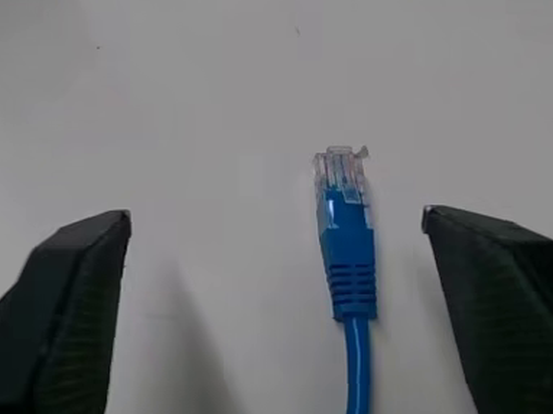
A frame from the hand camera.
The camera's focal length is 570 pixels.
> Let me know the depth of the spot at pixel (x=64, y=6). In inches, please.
6.7 in
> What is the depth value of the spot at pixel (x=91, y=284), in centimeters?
7.3 cm
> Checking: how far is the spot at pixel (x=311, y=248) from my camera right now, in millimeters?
140 mm
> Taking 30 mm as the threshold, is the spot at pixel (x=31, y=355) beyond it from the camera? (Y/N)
Y
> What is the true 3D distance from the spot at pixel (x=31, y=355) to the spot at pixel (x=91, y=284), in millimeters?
15 mm
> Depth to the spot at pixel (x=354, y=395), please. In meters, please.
0.120 m
